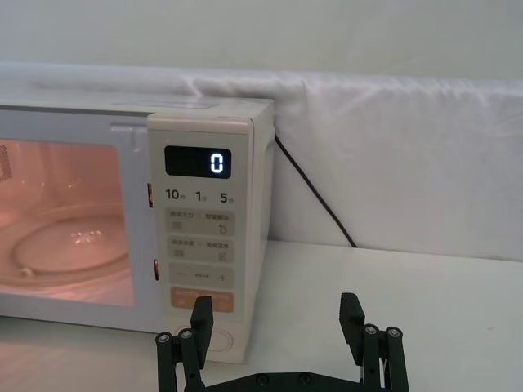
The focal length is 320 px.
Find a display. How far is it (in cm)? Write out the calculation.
Pixel: (198, 162)
Edges: (165, 160), (231, 164)
Size in pixels = √((231 - 165)² + (164 - 160)²) = 66 px
Real size ≈ 5.3 cm
Distance from the camera = focal length × real size / size in pixels = 320 × 5.3 / 66 = 25.7 cm
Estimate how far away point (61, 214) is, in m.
0.540
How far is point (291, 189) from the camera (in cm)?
58.0
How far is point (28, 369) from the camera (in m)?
0.326
